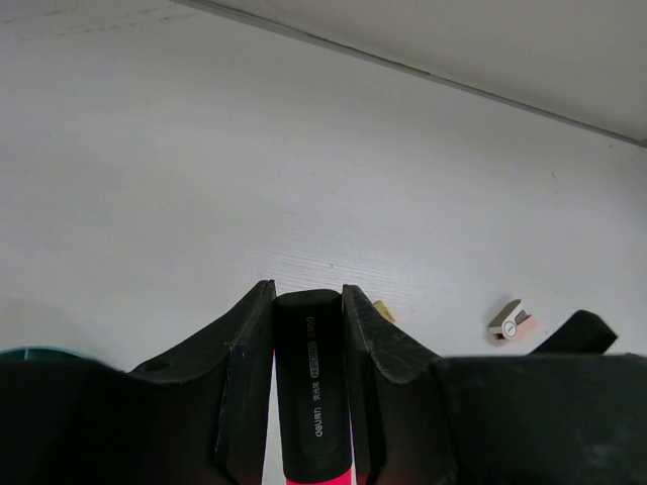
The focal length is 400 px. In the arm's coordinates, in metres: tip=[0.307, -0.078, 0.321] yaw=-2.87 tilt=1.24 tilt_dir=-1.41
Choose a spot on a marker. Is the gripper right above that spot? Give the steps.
Marker: pixel (308, 328)
Spot straight below the gripper: (310, 291)
Error right in the image ~ -0.003 m
Error up in the image ~ -0.015 m
Image right, in the arm's axes = (cos(yaw), sin(yaw)) = (cos(-2.87), sin(-2.87)) = (-0.963, -0.268)
Image up, in the arm's axes = (-sin(yaw), cos(yaw)) = (0.268, -0.963)
Move = error right * image right + error up * image up = -0.003 * (-0.963, -0.268) + (-0.015) * (0.268, -0.963) = (-0.001, 0.015) m
Target = tip + move = (0.307, -0.078) + (-0.001, 0.015) = (0.306, -0.063) m
Distance to move = sqrt((-0.001)**2 + 0.015**2) = 0.015 m
Lined up (within 0.02 m)? 0.015 < 0.02, so yes
